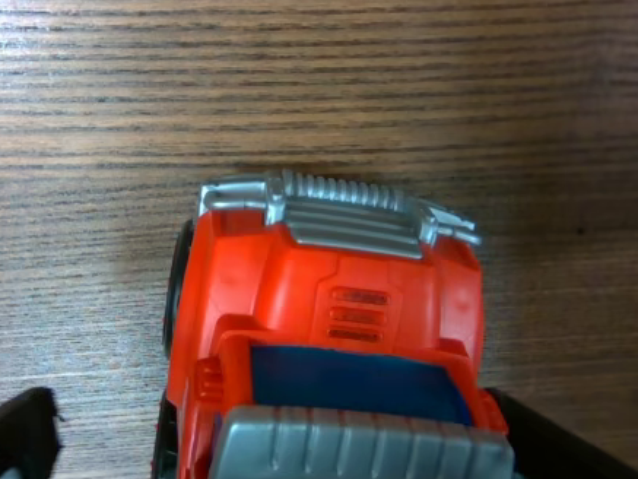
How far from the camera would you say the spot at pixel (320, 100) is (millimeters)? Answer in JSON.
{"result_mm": 106}
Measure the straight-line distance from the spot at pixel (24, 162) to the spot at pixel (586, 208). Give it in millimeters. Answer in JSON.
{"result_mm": 135}
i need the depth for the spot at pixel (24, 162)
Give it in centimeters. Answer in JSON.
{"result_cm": 10.1}
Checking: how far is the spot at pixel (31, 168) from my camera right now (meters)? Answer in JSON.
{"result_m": 0.102}
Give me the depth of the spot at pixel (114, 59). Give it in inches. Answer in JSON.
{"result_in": 3.8}
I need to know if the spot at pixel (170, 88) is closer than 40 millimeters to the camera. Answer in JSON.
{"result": false}
